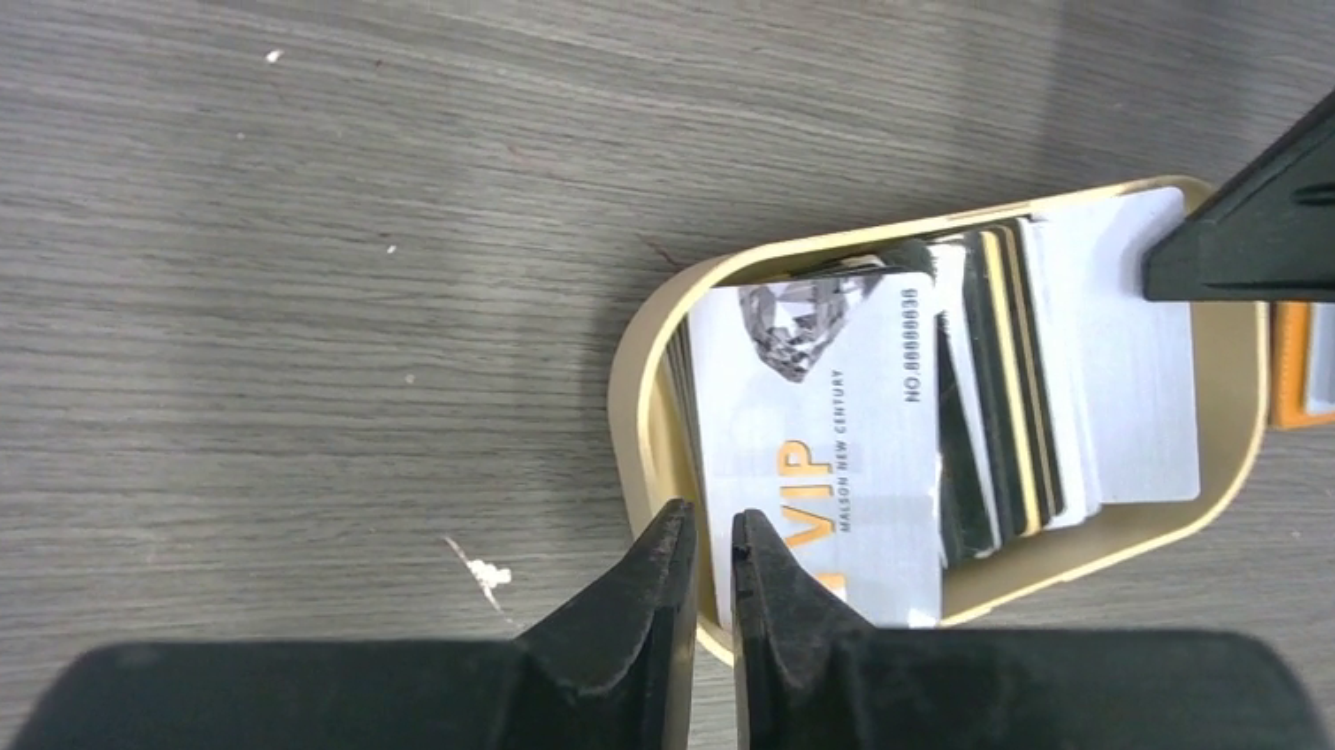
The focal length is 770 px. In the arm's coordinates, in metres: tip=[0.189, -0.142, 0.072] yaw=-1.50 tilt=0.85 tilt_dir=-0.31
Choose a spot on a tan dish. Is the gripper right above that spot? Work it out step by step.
Tan dish: pixel (1132, 529)
Where the gripper would land: (660, 493)
Error right in the image ≈ 0.138 m
Error up in the image ≈ -0.019 m
Image right, in the arm's axes = (cos(yaw), sin(yaw)) = (cos(-1.50), sin(-1.50)) = (0.071, -0.997)
Image up, in the arm's axes = (-sin(yaw), cos(yaw)) = (0.997, 0.071)
Move = error right * image right + error up * image up = 0.138 * (0.071, -0.997) + (-0.019) * (0.997, 0.071) = (-0.009, -0.139) m
New position = tip + move = (0.189, -0.142) + (-0.009, -0.139) = (0.180, -0.281) m
Length of the move = sqrt((-0.009)^2 + (-0.139)^2) = 0.139 m
Lined up (within 0.02 m)? 0.139 >= 0.02, so no
